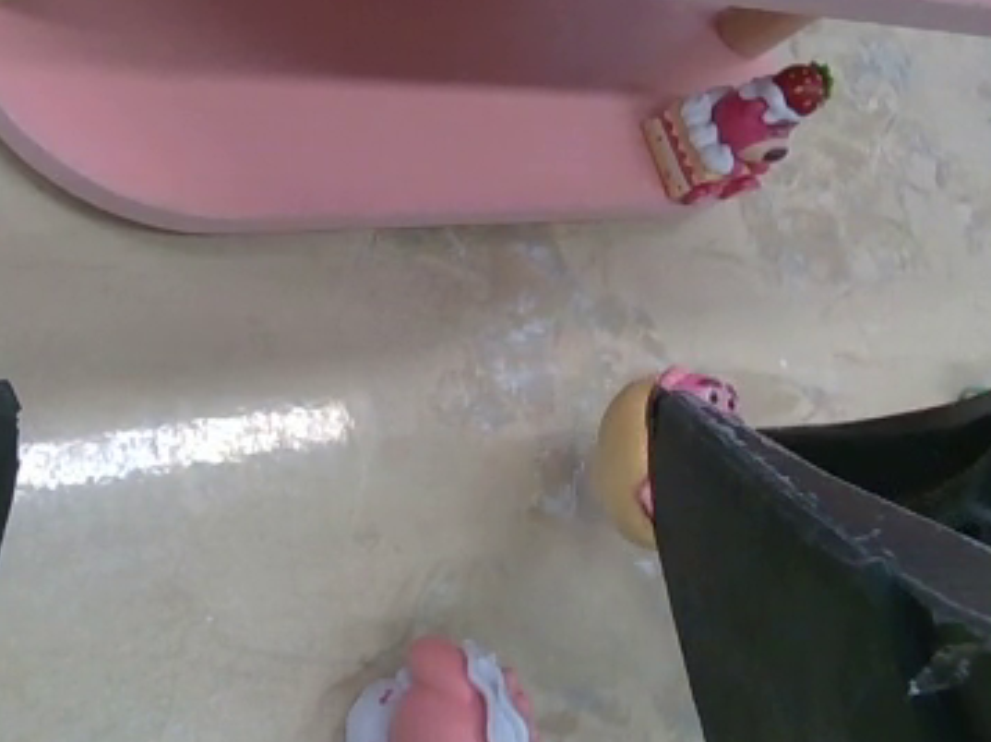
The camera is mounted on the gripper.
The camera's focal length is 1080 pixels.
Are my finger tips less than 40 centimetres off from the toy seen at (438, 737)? Yep.
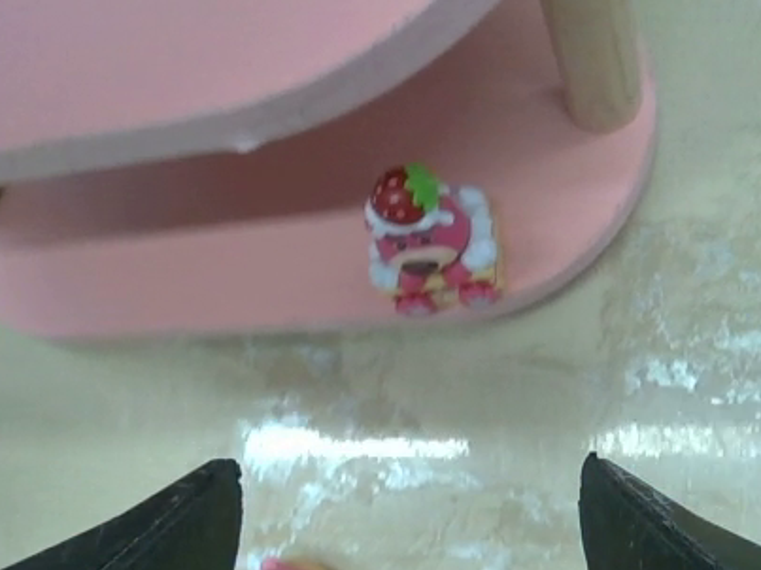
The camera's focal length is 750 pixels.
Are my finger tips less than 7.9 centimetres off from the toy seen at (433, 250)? Nope.
